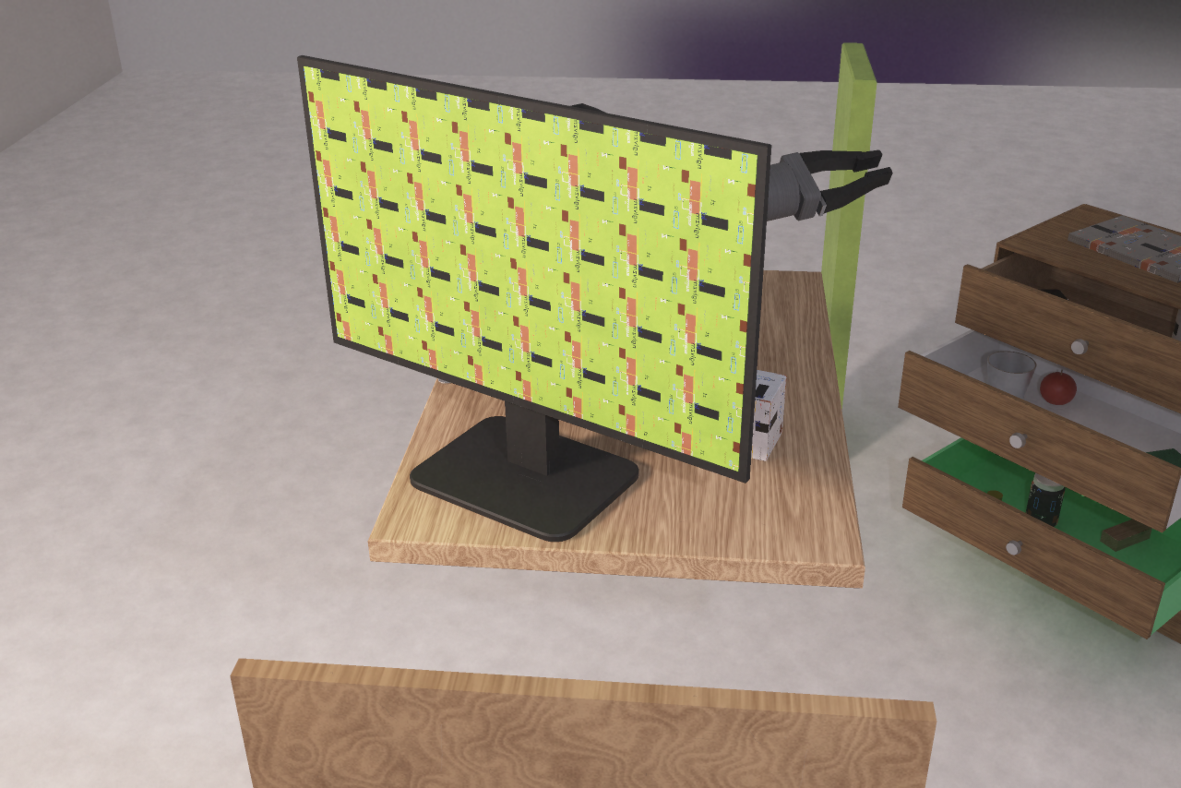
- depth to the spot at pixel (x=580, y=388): 1.27 meters
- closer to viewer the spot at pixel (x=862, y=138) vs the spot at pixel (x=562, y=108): the spot at pixel (x=562, y=108)
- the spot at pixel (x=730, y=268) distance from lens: 1.11 meters
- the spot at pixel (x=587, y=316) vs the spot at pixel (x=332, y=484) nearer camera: the spot at pixel (x=587, y=316)
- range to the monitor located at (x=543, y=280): 1.24 meters
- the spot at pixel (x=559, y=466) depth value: 1.39 meters
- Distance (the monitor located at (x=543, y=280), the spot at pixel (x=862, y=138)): 1.45 meters
